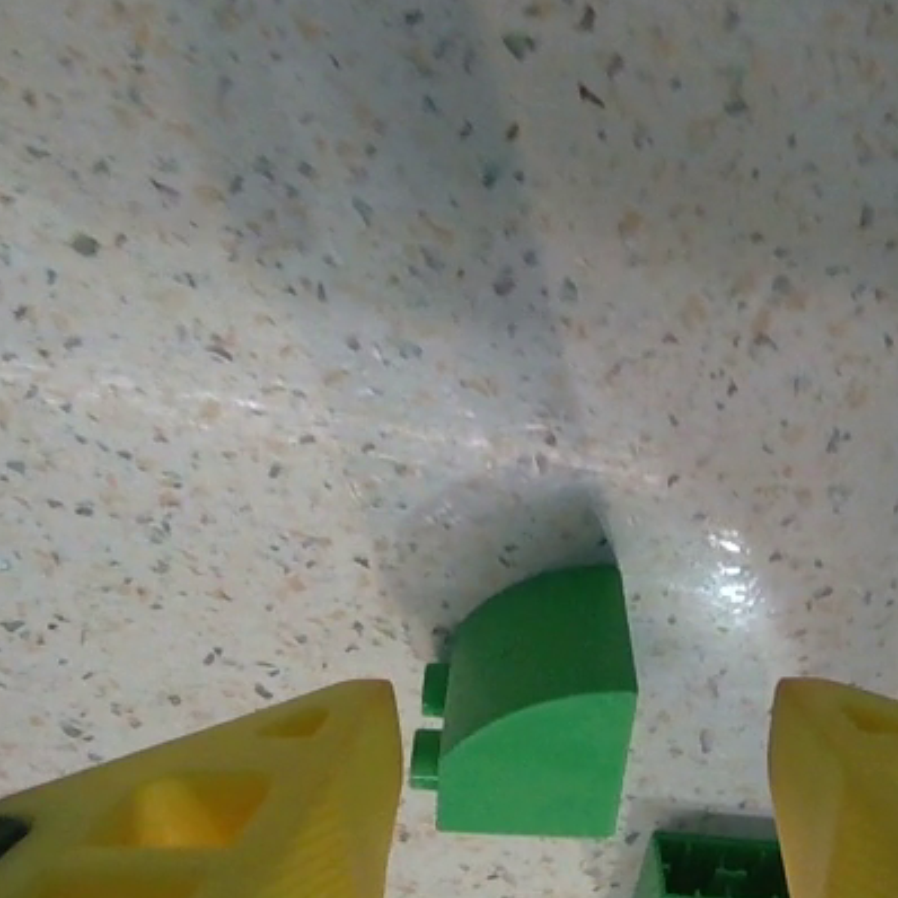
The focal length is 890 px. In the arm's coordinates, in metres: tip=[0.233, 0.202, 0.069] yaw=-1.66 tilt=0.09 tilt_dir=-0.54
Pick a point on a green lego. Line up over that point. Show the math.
Green lego: at (535, 687)
Going straight down, the gripper lands at: (568, 470)
Gap right in the image ≈ -0.006 m
Gap up in the image ≈ -0.023 m
Image right, in the arm's axes = (cos(yaw), sin(yaw)) = (cos(-1.66), sin(-1.66)) = (-0.089, -0.996)
Image up, in the arm's axes = (-sin(yaw), cos(yaw)) = (0.996, -0.089)
Move = gap right × image right + gap up × image up = -0.006 × (-0.089, -0.996) + (-0.023) × (0.996, -0.089) = (-0.022, 0.008) m
Target = tip + move = (0.233, 0.202) + (-0.022, 0.008) = (0.211, 0.210) m
Length of the move = √((-0.022)² + 0.008²) = 0.023 m
Lined up before moving (within 0.02 m)? 0.023 ≥ 0.02, so no
